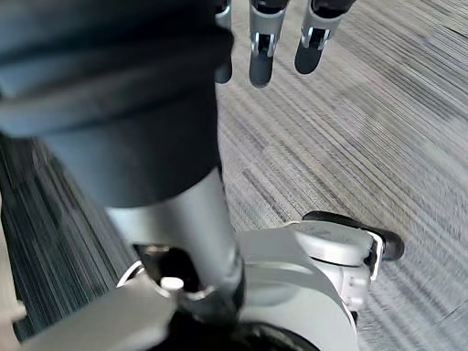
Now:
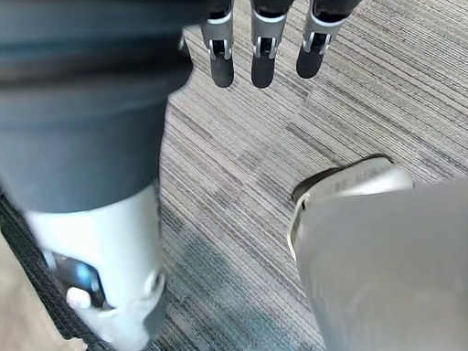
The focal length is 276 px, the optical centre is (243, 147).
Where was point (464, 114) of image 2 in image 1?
[382, 194]
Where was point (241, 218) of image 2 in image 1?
hidden
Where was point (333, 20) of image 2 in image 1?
on the gripper
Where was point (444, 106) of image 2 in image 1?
[367, 183]
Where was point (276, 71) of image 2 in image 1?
[239, 123]
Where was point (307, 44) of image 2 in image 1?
on the gripper
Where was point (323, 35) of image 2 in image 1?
on the gripper
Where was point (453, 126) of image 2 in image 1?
[371, 202]
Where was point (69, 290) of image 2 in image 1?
on the gripper
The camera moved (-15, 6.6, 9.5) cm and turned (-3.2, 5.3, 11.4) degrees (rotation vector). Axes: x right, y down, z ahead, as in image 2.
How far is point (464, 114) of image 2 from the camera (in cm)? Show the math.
Same point in image 1: (382, 194)
Lens distortion: small
Corrected for the turn = (382, 194) rotated by (3.2, -5.3, -11.4) degrees = (356, 152)
Parallax in x = 356 - 464 = -108 px
Pixels from centre = 356 - 243 = 113 px
Depth = (focal length × move right - pixels from centre × move ahead) / parallax = (276 × (-15) - 113 × 9.5) / (-108) = (-4140 - 1073.5) / (-108) = -5213.5 / (-108) = 48.3 cm
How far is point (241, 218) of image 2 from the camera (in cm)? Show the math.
Same point in image 1: hidden, so can't triangulate
Depth by eye ≈ 54.0 cm
